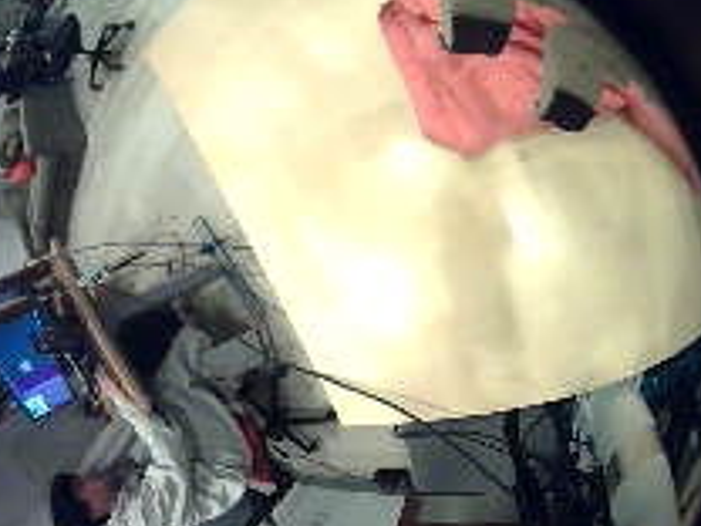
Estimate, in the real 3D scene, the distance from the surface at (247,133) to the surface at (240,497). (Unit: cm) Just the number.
128.9
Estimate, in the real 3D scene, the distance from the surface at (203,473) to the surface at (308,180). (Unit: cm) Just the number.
104.2
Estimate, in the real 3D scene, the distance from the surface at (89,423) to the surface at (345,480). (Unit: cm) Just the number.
191.8
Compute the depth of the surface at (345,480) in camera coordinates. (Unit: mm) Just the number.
1371
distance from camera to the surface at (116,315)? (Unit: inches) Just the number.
24.8
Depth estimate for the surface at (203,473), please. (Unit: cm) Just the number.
60.6
